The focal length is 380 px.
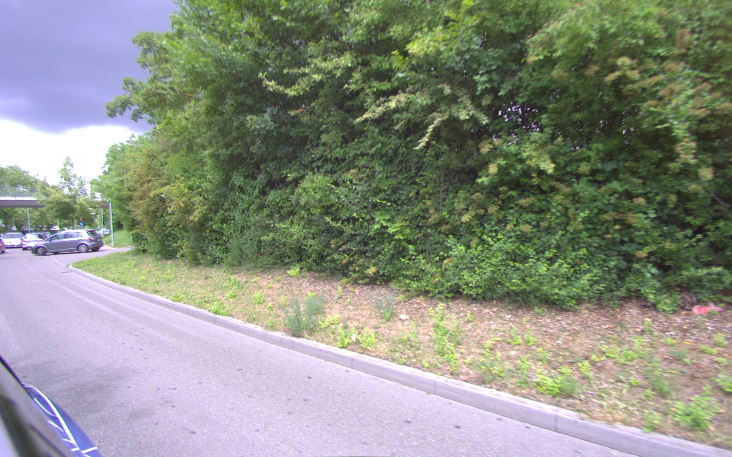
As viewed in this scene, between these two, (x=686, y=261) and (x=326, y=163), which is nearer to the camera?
(x=686, y=261)

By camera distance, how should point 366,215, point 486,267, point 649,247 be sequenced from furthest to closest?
point 366,215 > point 486,267 > point 649,247

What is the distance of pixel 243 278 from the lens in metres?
8.58

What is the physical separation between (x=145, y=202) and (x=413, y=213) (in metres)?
10.6

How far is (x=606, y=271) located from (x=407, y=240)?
2.67 metres

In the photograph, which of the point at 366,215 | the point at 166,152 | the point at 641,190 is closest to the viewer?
the point at 641,190

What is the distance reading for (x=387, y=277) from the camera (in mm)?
6508

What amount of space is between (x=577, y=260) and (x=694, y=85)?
1.97 metres

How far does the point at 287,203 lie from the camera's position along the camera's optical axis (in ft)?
27.6

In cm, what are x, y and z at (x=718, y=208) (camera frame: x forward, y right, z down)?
(390, 366, -18)

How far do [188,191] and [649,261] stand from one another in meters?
10.2

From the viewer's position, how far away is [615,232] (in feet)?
14.2

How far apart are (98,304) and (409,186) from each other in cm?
674

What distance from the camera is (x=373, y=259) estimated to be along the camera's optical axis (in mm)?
6673

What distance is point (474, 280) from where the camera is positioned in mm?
5191

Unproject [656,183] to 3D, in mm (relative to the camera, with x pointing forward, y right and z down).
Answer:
(4050, 3155, -453)

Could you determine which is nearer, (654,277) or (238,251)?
(654,277)

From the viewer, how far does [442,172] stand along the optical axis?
549 centimetres

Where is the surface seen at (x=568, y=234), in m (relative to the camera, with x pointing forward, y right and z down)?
(4.50, 2.46, 0.08)

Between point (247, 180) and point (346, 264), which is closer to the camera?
point (346, 264)

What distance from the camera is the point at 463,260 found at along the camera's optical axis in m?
5.45

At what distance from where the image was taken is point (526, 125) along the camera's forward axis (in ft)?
17.4

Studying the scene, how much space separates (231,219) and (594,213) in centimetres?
880
